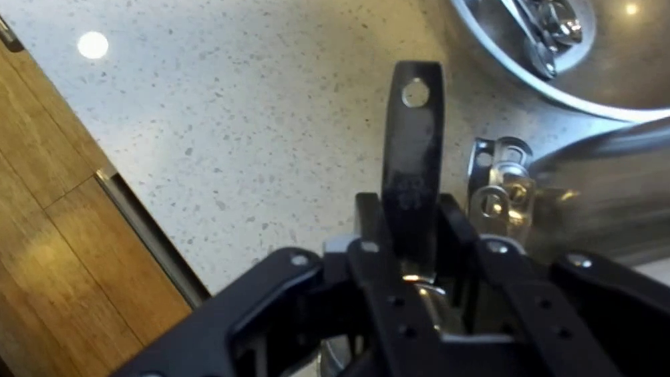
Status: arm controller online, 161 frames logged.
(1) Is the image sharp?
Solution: No, it's a little soft and grainy, with bright reflections from the lights.
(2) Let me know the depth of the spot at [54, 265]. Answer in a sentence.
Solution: The spot at [54, 265] sits 112.5 centimeters from the camera.
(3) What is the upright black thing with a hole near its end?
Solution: It looks like the handle of a kitchen utensil.
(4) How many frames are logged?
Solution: The status message says 161 frames are logged.
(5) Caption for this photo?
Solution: Gripper over metal kitchenware on a speckled counter
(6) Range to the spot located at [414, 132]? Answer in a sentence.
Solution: From the lens, the spot located at [414, 132] is about 14.6 centimeters away.
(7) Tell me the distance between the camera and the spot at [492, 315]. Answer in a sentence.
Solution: Measured from the camera, the spot at [492, 315] is 11.1 centimeters away.
